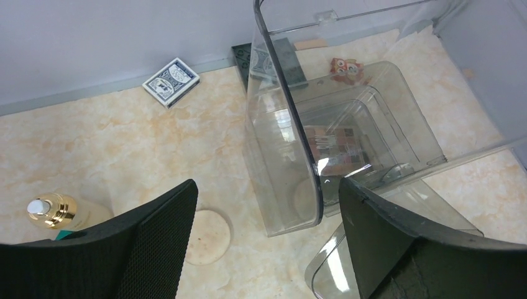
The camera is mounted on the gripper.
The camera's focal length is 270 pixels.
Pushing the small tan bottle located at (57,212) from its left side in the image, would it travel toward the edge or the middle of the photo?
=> The middle.
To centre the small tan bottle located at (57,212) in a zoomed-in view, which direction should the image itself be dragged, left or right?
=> Right.
